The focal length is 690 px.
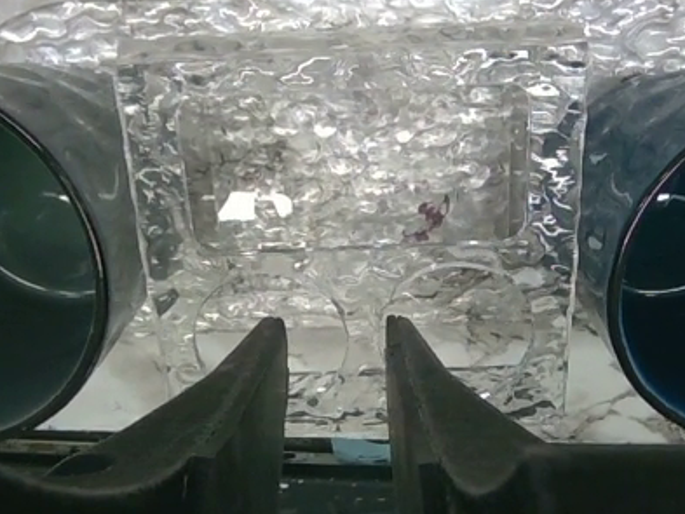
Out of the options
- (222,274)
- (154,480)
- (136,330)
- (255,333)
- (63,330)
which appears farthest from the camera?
(136,330)

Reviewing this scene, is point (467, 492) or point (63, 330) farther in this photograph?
point (63, 330)

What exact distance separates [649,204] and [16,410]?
15.8cm

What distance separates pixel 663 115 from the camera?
0.16 meters

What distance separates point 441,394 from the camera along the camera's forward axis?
0.323 ft

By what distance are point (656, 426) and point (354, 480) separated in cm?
12.3

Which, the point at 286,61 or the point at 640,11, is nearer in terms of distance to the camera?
the point at 286,61

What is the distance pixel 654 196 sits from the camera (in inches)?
5.76

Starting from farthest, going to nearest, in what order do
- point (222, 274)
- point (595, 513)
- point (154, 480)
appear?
point (222, 274), point (154, 480), point (595, 513)

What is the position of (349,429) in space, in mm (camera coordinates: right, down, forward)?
(2, 45, 178)

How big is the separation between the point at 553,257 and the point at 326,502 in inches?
6.69

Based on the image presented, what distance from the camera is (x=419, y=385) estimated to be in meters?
0.10

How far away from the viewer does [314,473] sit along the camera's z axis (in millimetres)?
281

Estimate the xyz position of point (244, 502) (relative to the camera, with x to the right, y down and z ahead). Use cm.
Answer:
(-1.3, 3.4, 9.5)

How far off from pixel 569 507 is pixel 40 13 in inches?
9.35

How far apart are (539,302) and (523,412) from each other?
3.1 centimetres

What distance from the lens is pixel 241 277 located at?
17.0cm

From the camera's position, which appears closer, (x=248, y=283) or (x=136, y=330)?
(x=248, y=283)

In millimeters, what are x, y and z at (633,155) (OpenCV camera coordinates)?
(70, -24, 161)

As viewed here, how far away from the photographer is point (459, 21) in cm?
22.0

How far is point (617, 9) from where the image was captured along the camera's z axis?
0.711 feet

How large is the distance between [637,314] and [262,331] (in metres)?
0.15

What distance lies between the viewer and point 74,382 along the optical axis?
164 mm
